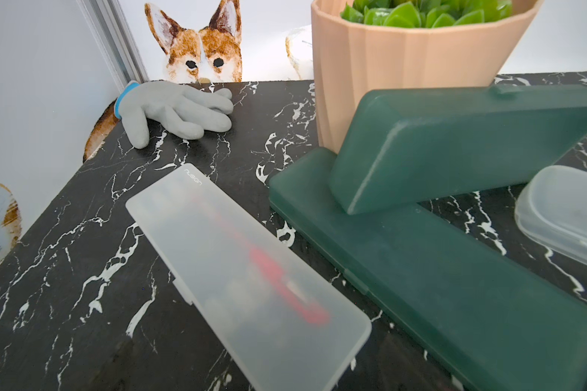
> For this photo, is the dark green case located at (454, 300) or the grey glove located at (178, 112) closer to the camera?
dark green case
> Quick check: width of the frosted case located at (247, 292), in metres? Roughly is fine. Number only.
0.07
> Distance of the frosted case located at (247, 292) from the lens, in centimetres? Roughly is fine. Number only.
16
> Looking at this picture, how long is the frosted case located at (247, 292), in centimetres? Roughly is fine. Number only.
19
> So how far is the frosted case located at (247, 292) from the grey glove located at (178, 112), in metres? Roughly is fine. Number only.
0.24
